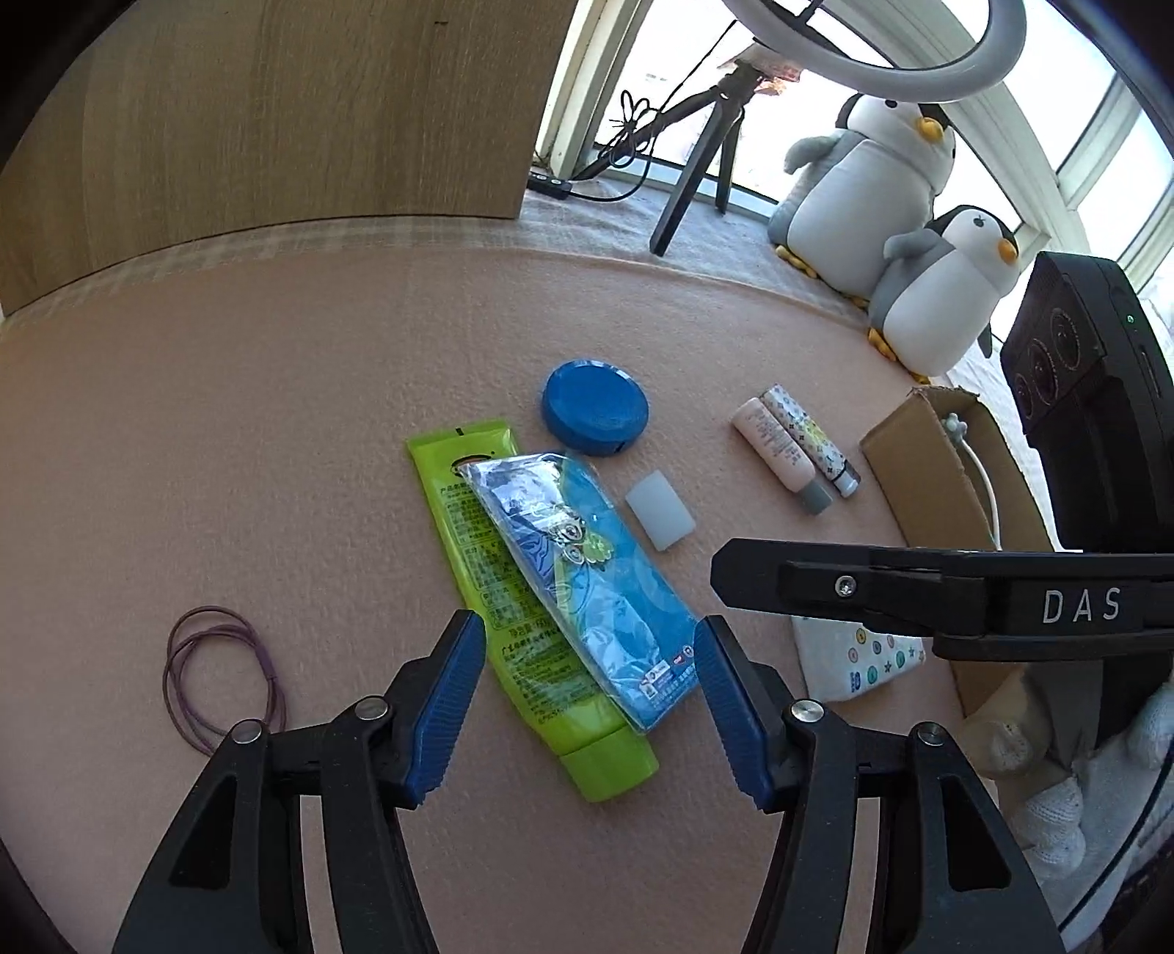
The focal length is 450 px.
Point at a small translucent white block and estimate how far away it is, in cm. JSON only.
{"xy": [659, 508], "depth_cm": 18.9}
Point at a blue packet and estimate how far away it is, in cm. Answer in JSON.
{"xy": [588, 573], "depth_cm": 15.6}
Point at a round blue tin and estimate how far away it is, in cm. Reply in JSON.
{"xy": [596, 408], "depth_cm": 20.1}
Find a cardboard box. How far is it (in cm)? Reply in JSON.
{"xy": [932, 470], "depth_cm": 22.3}
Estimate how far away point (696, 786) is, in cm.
14.7
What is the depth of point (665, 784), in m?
0.14
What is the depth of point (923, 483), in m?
0.23
